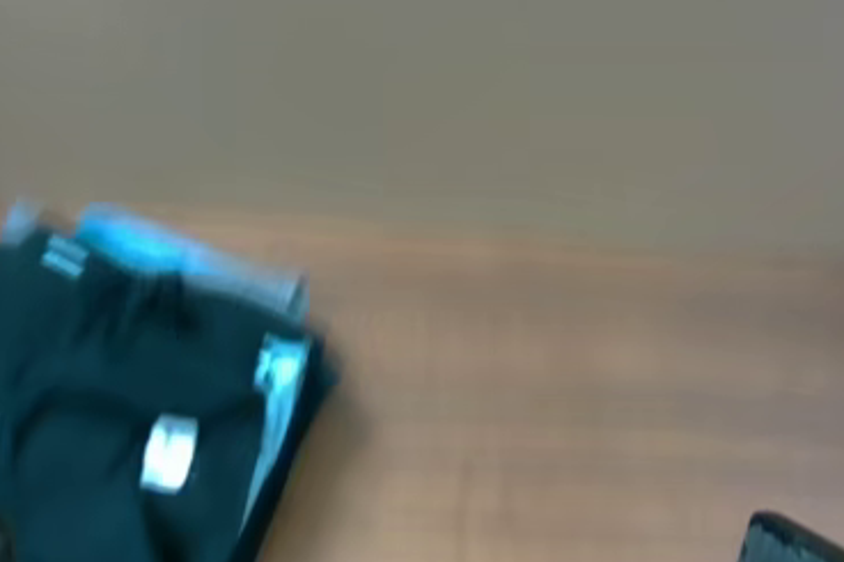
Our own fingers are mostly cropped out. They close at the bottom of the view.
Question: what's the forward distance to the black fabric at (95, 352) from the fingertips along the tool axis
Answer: 29.8 cm

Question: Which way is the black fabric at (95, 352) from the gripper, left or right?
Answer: left

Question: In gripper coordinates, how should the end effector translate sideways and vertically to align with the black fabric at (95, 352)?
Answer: left: 16.8 cm; down: 15.1 cm

